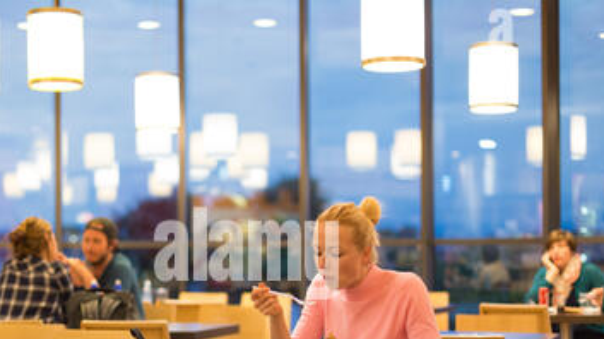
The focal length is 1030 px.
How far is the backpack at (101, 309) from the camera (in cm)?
487.1
